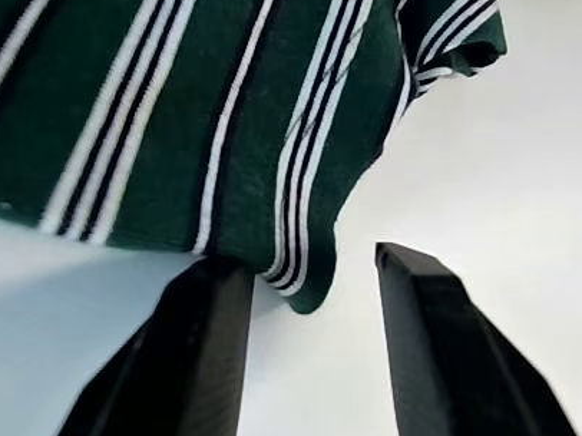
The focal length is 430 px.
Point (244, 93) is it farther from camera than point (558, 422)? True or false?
true

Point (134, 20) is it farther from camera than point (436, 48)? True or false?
false

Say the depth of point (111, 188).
Roughly 0.084 meters.

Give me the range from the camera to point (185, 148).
0.089 meters.

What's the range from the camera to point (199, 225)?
That's 0.090 meters.

